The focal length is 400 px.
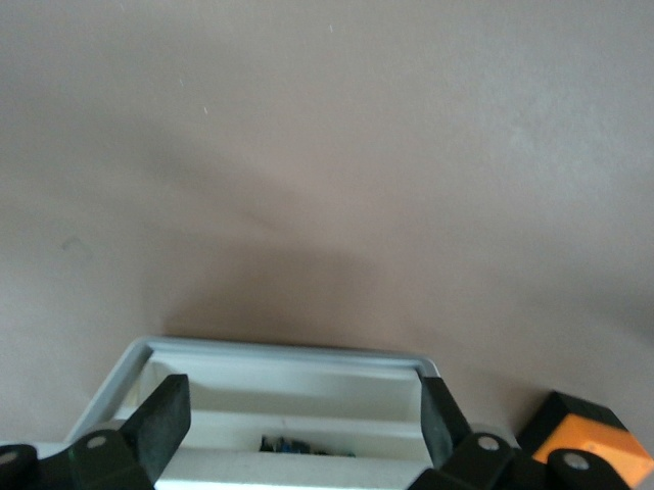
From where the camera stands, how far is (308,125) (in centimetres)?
30.2

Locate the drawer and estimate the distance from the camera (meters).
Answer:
(277, 381), 0.373 meters

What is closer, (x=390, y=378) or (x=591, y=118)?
(x=591, y=118)

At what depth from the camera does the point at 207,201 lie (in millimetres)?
328

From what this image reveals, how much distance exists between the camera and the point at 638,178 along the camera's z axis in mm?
313

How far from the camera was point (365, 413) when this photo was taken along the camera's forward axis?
15.31 inches

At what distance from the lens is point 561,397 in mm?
392

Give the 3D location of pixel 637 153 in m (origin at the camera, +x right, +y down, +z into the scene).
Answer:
(0.239, -0.075, 0.306)

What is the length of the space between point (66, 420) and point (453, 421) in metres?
0.473

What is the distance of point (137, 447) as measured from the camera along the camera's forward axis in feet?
0.369

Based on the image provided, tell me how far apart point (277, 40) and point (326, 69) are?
0.040 meters

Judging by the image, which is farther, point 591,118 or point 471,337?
point 471,337

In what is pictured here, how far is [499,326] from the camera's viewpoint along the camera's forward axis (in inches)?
14.68

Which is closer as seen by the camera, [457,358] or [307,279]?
[307,279]

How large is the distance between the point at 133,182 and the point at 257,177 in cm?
10.2

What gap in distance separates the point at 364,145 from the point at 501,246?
0.484ft

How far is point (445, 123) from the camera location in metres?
0.300

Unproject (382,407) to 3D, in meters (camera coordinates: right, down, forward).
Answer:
(0.051, 0.155, 0.385)
